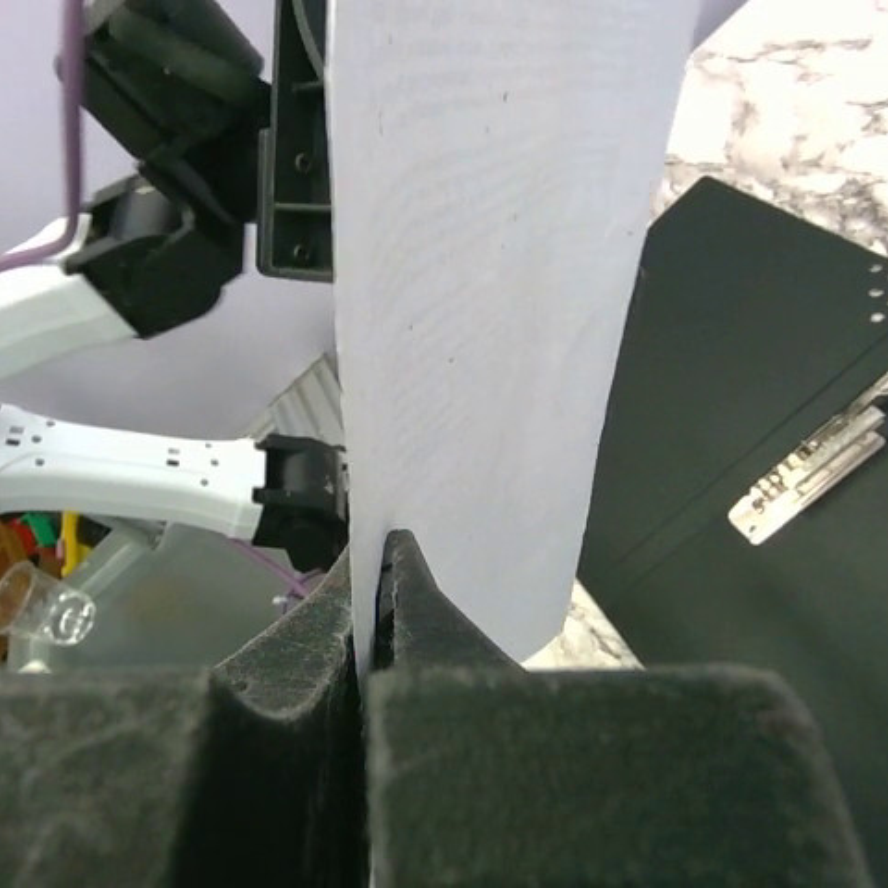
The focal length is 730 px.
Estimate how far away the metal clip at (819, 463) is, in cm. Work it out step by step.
True size ≈ 11.0 cm
Opposite edges: (737, 530), (882, 412)
Apparent size = √((882 − 737)² + (530 − 412)²) = 187 px
Distance from the camera = focal length × true size ÷ apparent size = 730 × 11.0 ÷ 187 = 42.9 cm
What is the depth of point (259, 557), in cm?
74.7
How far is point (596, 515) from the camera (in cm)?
53.4
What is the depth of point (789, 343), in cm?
50.9
